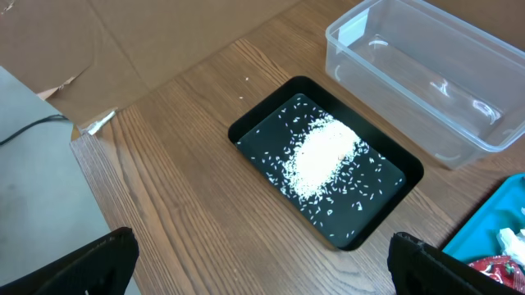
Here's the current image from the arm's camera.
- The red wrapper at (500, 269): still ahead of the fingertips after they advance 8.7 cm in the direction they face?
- Yes
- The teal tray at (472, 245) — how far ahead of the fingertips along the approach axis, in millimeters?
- Around 203 mm to go.
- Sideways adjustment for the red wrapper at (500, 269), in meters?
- It comes to 0.306 m right.
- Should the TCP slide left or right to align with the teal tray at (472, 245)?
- Right, as far as I can tell.
